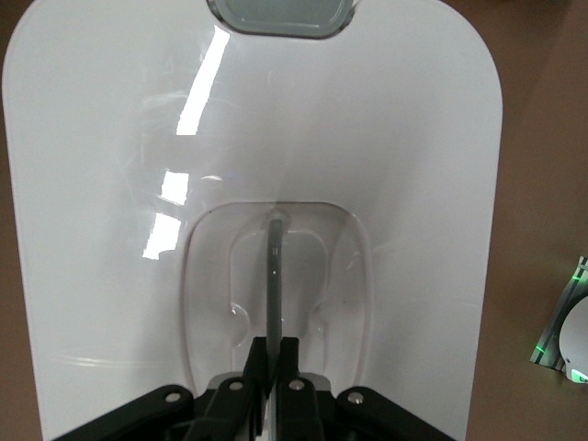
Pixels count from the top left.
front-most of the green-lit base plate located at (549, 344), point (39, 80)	point (39, 80)
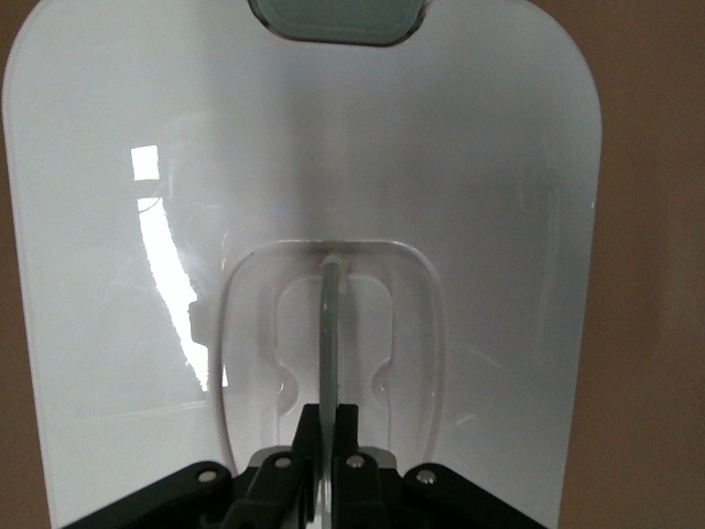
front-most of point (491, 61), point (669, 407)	point (491, 61)
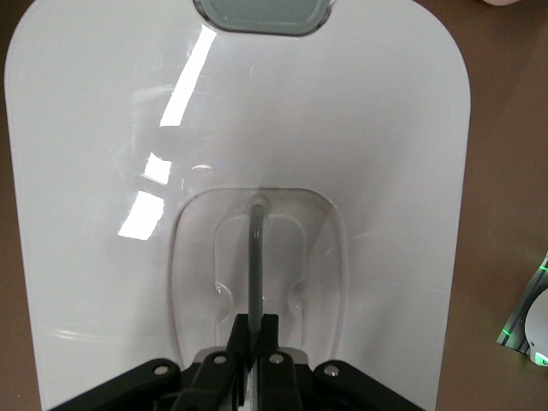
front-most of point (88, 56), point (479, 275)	point (88, 56)
